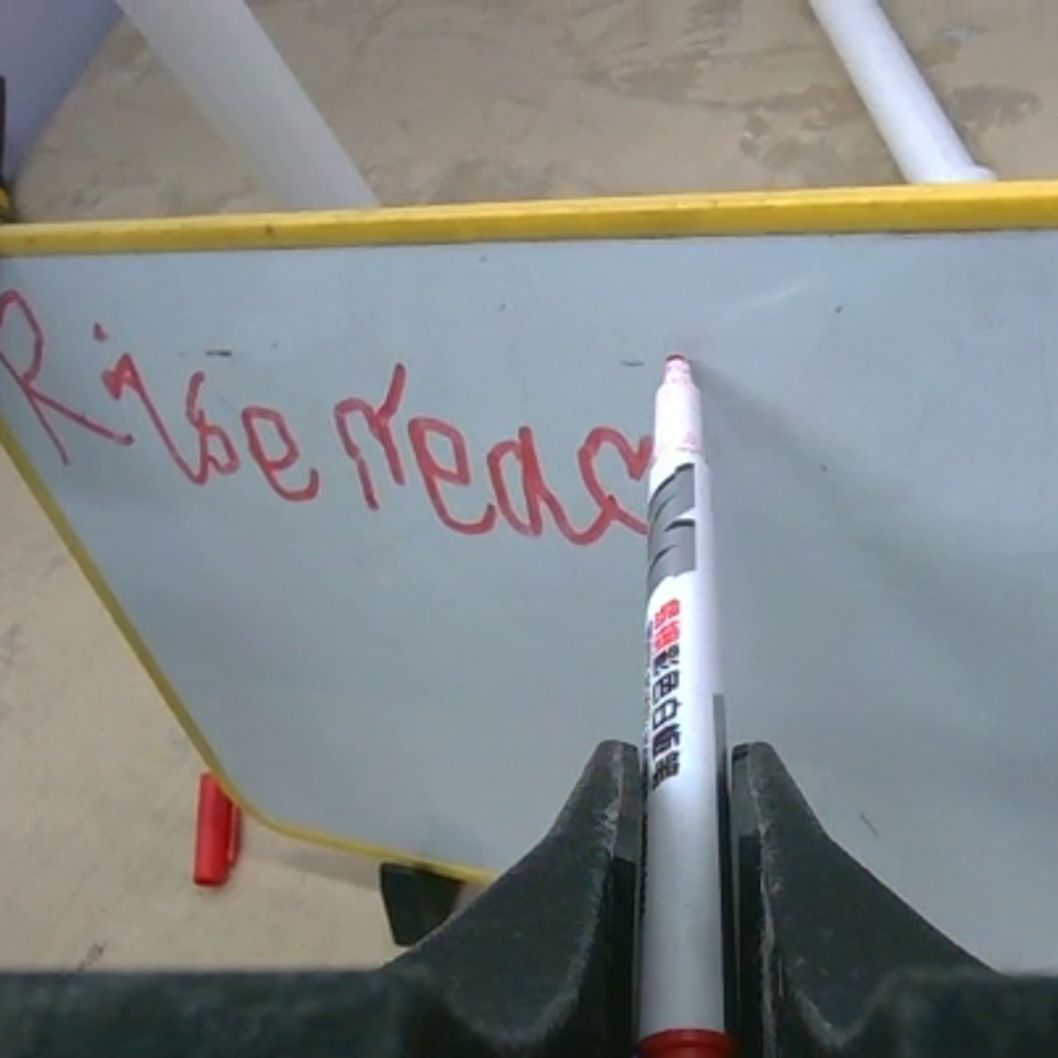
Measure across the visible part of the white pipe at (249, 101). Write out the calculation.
Real size ≈ 2.3 cm
Edge pixels: (216, 127), (287, 72)
Size in pixels = √((287 − 216)² + (127 − 72)²) = 90 px
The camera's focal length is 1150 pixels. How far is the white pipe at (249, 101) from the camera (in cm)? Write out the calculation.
Depth = focal length × real size ÷ size in pixels = 1150 × 2.3 ÷ 90 = 29.4 cm
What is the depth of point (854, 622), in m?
0.232
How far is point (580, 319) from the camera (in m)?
0.208
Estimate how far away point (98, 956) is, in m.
0.417
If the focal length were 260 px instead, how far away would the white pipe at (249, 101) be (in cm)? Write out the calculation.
Depth = focal length × real size ÷ size in pixels = 260 × 2.3 ÷ 90 = 6.6 cm
